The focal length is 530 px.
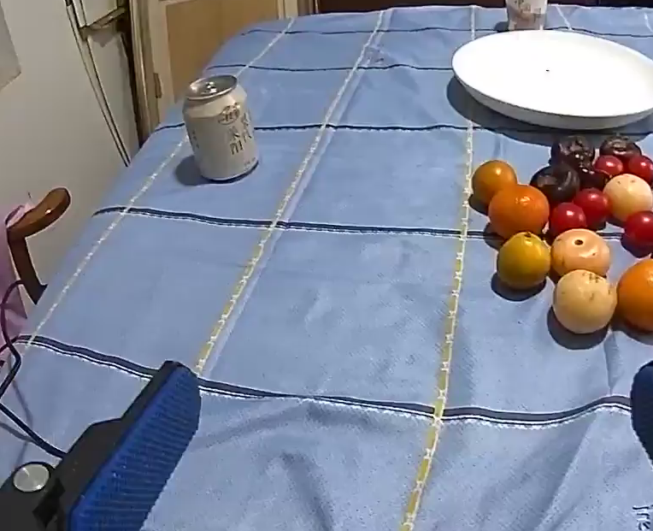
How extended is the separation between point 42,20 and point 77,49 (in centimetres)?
17.7

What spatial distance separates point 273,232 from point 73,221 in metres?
1.329

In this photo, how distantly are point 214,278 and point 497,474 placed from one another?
25.1 cm

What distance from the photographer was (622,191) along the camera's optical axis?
1.178 feet

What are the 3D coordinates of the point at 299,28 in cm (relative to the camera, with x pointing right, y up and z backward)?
(-5.5, 39.6, -82.5)

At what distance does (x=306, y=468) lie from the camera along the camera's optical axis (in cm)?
26.8

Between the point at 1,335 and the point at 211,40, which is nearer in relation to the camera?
the point at 1,335

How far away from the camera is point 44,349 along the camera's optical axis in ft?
1.205

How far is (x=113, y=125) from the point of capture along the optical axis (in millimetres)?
1670

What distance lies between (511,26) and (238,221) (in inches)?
20.84

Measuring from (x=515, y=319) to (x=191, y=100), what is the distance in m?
0.336

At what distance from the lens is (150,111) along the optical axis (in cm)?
170.2

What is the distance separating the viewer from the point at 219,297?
0.385 metres

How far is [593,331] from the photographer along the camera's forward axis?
294mm

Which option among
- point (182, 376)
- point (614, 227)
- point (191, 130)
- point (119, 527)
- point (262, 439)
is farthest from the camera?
point (191, 130)

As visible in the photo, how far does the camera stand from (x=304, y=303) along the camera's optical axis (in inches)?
14.50

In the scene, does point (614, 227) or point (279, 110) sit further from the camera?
point (279, 110)

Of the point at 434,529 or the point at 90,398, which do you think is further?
the point at 90,398

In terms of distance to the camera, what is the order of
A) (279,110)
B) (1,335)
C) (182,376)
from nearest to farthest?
(182,376)
(279,110)
(1,335)

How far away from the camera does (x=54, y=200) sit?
2.357 feet

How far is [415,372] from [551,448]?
0.094 metres

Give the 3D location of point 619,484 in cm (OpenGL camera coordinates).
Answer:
(14.1, -11.4, -21.7)

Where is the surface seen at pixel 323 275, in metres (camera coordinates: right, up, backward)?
(-0.002, -0.008, -0.387)
